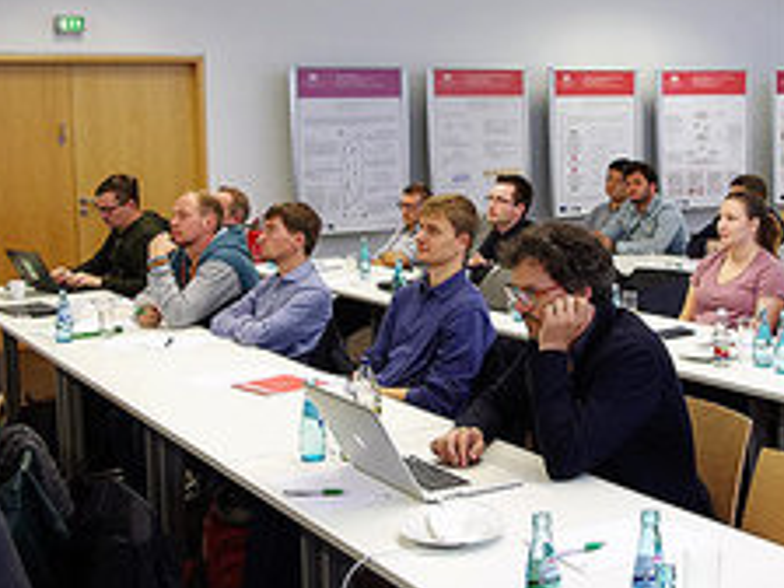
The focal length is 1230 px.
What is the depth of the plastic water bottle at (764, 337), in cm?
430.9
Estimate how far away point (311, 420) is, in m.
3.162
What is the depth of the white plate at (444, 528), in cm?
252.1
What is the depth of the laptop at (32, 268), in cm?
660.7
